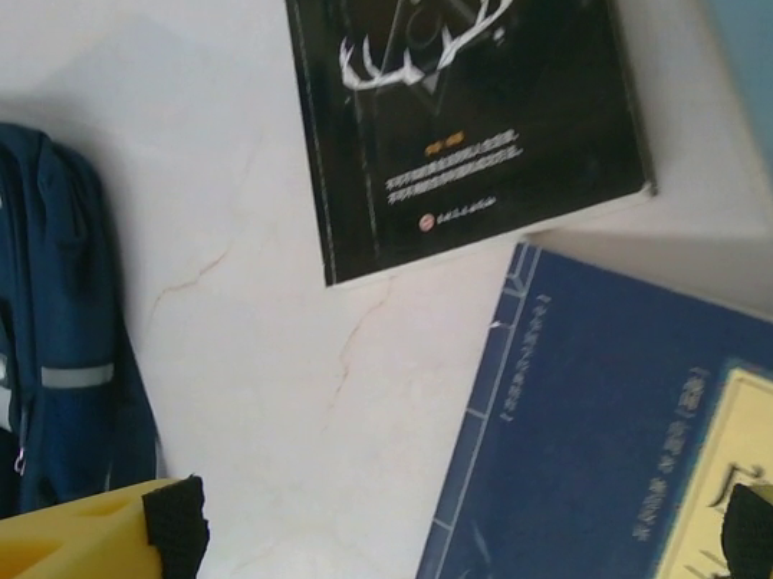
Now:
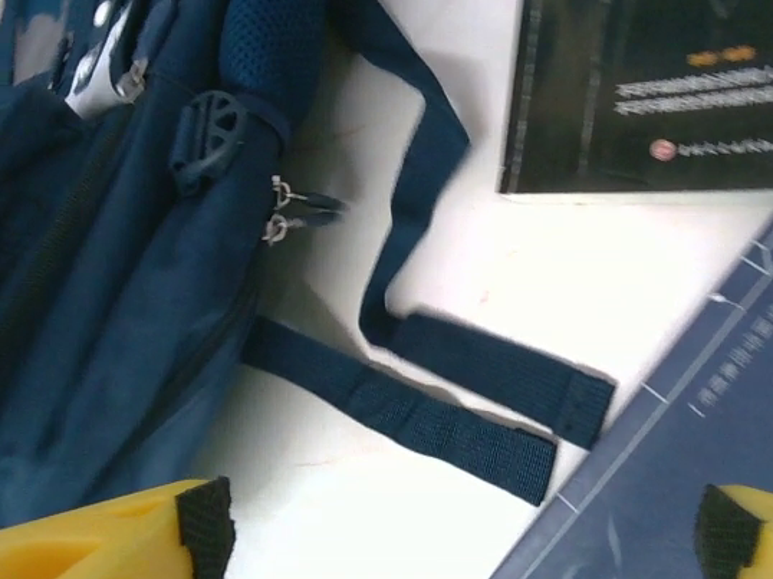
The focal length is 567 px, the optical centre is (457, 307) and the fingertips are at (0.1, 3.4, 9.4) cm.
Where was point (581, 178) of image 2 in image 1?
[379, 259]
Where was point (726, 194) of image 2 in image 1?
[477, 244]
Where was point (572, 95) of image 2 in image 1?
[356, 197]
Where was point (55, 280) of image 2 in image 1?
out of view
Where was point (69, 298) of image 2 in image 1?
out of view
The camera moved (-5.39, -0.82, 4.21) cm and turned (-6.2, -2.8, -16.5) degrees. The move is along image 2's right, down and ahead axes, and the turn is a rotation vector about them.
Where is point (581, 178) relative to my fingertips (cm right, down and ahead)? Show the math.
In image 1: (379, 259)
Lens distortion: small
Without the rotation = (379, 259) rotated by (6.2, 2.8, 16.5) degrees = (431, 181)
Disparity in x = 431 - 581 = -150 px
Pixels from centre = 431 - 457 = -26 px
Depth = (focal length × move right - pixels from centre × move ahead) / disparity = (567 × (-5.39) - (-26) × 4.21) / (-150) = (-3056.13 - (-109.46)) / (-150) = -2946.67 / (-150) = 19.6 cm
Right of the camera = (x - centre x) × depth / focal length = (581 - 457) × 19.6 / 567 = 4.3 cm
Down from the camera = (y - centre y) × depth / focal length = (178 - 307) × 19.6 / 567 = -4.5 cm
From the fingertips = (right, down, depth) - fingertips = (4.3, -4.5, 19.6) - (0.1, 3.4, 9.4) = (4.2, -7.9, 10.2) cm
Would the fingertips close on that exact spot? no
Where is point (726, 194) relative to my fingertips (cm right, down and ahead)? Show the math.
In image 1: (477, 244)
Lens distortion: small
Without the rotation = (477, 244) rotated by (6.2, 2.8, 16.5) degrees = (531, 194)
Disparity in x = 531 - 726 = -195 px
Pixels from centre = 531 - 457 = 74 px
Depth = (focal length × move right - pixels from centre × move ahead) / disparity = (567 × (-5.39) - 74 × 4.21) / (-195) = (-3056.13 - 311.54) / (-195) = -3367.67 / (-195) = 17.3 cm
Right of the camera = (x - centre x) × depth / focal length = (726 - 457) × 17.3 / 567 = 8.2 cm
Down from the camera = (y - centre y) × depth / focal length = (194 - 307) × 17.3 / 567 = -3.4 cm
From the fingertips = (right, down, depth) - fingertips = (8.2, -3.4, 17.3) - (0.1, 3.4, 9.4) = (8.1, -6.8, 7.9) cm
Would the fingertips close on that exact spot? no
